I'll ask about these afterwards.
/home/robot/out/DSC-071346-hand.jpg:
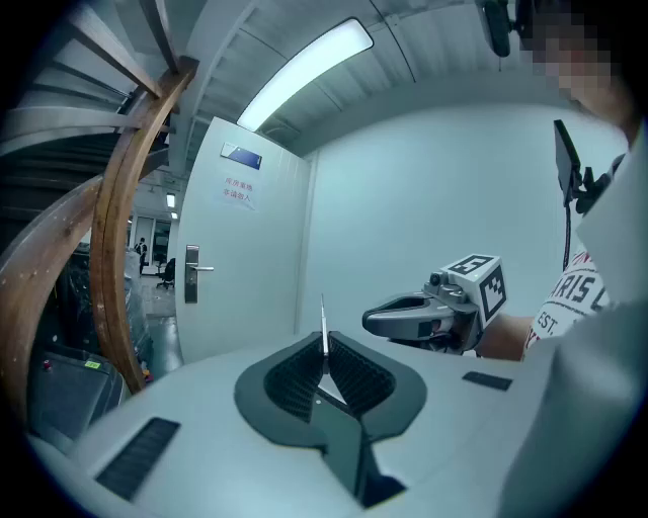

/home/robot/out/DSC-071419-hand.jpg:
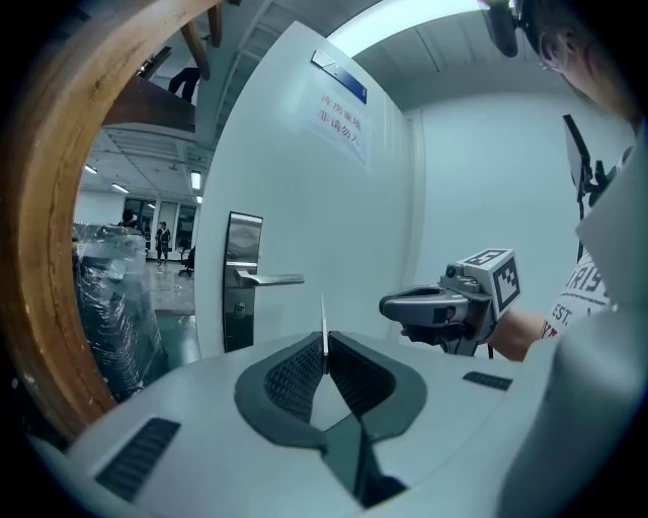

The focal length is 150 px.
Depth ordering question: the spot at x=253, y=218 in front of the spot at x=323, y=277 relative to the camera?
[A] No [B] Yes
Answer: B
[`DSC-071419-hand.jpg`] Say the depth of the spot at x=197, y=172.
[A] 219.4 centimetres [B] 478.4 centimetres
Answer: A
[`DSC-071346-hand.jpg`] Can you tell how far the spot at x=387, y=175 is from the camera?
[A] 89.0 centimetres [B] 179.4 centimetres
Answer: A
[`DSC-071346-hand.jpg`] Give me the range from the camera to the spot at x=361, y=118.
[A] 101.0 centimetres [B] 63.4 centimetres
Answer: A
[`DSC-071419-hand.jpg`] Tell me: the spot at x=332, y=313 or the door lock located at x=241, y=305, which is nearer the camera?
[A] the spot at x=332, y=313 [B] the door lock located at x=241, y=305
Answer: B
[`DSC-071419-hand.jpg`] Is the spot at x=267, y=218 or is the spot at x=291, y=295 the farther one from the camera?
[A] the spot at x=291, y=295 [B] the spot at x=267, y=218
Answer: A
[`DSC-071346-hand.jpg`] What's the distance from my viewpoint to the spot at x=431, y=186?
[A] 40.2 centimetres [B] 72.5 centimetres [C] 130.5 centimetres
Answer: B
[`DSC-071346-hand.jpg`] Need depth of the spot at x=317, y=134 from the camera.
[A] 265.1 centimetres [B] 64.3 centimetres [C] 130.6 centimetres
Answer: C
